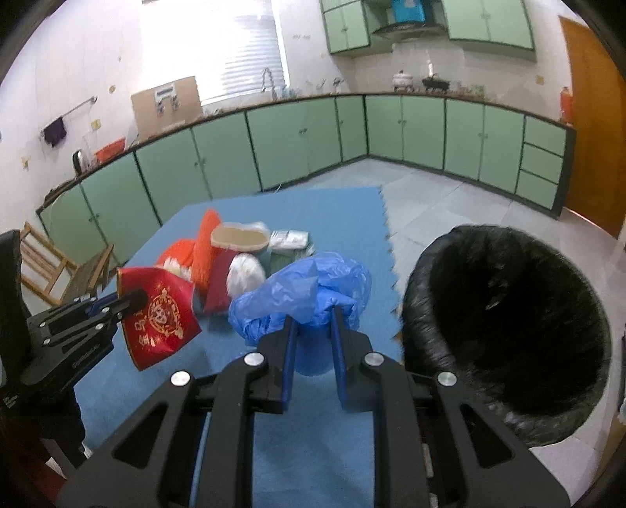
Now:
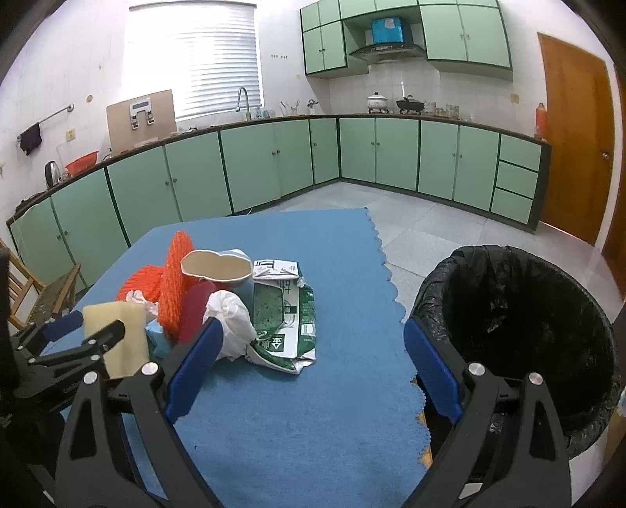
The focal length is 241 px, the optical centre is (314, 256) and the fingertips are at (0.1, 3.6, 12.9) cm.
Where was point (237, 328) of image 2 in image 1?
[252, 284]
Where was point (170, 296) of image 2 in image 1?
[201, 262]
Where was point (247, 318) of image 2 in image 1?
[261, 276]
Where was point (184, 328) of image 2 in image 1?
[211, 287]
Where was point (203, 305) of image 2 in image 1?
[227, 268]
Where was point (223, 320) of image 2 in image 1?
[242, 278]
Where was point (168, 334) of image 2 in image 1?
[199, 292]
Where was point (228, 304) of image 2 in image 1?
[247, 265]
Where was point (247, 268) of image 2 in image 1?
[264, 239]
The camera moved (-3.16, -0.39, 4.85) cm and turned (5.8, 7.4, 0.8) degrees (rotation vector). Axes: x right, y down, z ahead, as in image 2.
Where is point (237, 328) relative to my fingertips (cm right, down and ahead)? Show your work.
Match in image 1: (252, 284)
Lens distortion: too large to triangulate
Estimated depth ~ 17.8 cm
Right of the camera ~ -6.2 cm
Down from the camera ~ 5.8 cm
Offset = (right, down, depth) - fingertips = (-6.2, 5.8, 17.8) - (0.1, 3.6, 12.9) = (-6.3, 2.2, 4.9) cm
Between the fingers? no
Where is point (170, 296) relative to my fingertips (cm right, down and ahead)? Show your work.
Match in image 1: (201, 262)
Lens distortion: too large to triangulate
Estimated depth ~ 20.1 cm
Right of the camera ~ -14.0 cm
Down from the camera ~ 3.9 cm
Offset = (right, down, depth) - fingertips = (-14.0, 3.9, 20.1) - (0.1, 3.6, 12.9) = (-14.1, 0.3, 7.2) cm
Between the fingers? no
